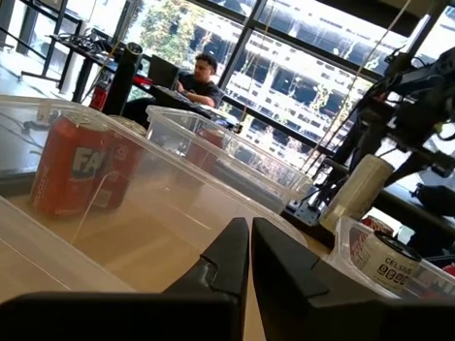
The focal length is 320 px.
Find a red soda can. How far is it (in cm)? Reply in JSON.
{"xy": [72, 156], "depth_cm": 33.9}
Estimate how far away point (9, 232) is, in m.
0.131
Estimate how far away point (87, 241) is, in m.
0.371
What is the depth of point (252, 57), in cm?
352.1
